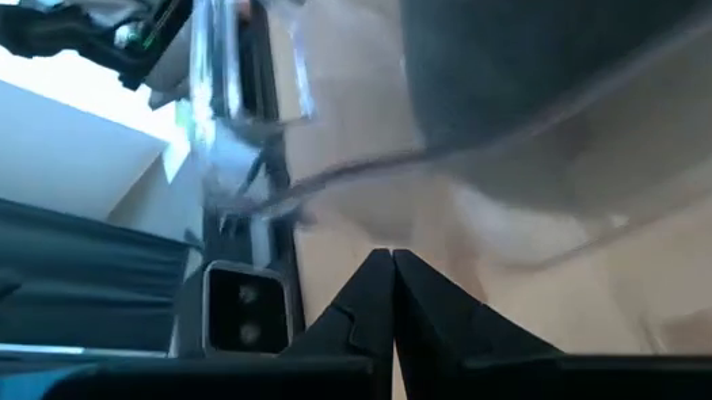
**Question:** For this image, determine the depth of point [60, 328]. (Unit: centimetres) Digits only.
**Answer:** 178.5

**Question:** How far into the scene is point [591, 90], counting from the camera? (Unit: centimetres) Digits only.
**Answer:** 14.7

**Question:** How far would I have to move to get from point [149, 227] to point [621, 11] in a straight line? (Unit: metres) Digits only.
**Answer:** 3.054

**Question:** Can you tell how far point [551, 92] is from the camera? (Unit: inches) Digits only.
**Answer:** 6.2

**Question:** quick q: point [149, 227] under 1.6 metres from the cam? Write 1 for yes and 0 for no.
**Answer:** 0

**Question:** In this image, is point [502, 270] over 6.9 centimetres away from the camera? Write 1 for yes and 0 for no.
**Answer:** 1

